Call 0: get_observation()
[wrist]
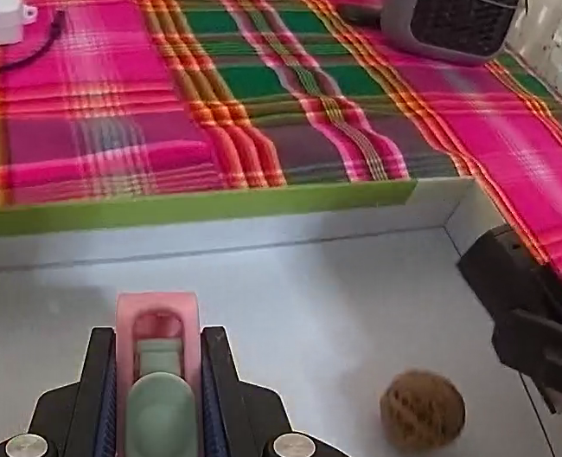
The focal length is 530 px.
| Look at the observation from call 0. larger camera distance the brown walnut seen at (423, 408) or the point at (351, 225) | The point at (351, 225) |
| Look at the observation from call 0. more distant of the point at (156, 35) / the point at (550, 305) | The point at (156, 35) |
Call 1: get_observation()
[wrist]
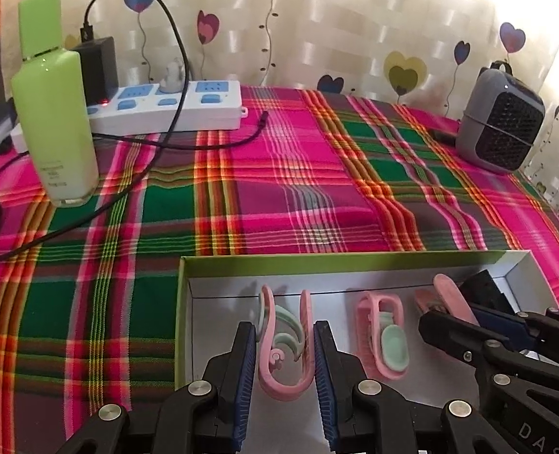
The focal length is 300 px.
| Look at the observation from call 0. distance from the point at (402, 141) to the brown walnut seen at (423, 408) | 7.0 in |
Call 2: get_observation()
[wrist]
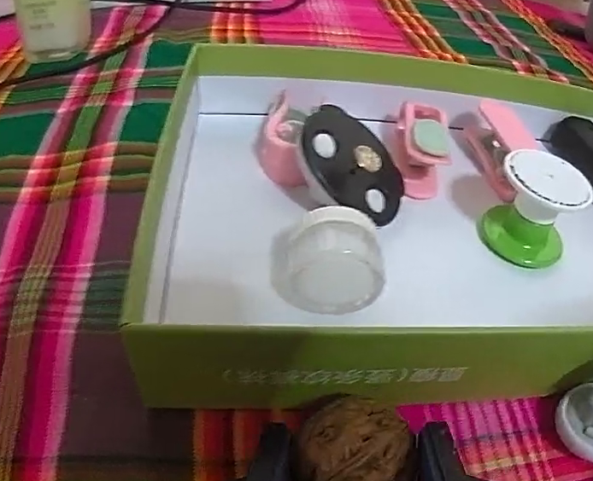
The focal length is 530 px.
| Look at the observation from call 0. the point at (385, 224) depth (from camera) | 9.7 in |
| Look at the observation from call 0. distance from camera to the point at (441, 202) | 9.8 in |
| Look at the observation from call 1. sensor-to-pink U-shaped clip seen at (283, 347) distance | 4.7 in |
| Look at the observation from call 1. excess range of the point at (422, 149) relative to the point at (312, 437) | 8.2 in |
